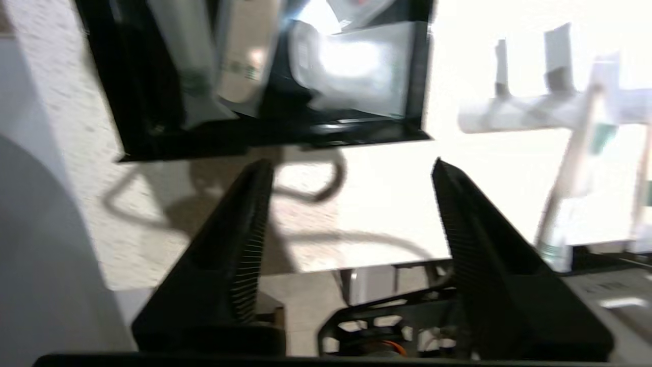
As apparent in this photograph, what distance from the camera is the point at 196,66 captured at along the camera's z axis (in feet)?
0.75

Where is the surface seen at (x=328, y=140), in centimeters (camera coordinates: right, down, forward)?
(0.0, -3.4, 23.7)

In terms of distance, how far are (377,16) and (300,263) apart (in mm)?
219

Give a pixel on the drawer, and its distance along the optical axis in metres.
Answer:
(265, 135), 0.243 metres

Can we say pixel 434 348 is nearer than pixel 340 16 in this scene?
No

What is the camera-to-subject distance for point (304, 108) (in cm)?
25.2

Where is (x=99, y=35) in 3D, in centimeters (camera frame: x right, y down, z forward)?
(-13.6, -9.1, 19.5)

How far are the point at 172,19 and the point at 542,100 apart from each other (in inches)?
11.77

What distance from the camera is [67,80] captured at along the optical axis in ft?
0.76

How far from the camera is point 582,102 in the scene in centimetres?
28.2

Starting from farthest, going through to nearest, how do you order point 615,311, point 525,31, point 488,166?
point 615,311 > point 488,166 > point 525,31

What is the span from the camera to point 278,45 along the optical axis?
0.763 feet

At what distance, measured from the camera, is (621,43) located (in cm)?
26.8

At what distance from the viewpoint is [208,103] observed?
0.781 ft

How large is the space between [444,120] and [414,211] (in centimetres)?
8.6

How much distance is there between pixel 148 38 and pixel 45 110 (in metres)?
0.10

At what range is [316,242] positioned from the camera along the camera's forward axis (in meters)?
0.31
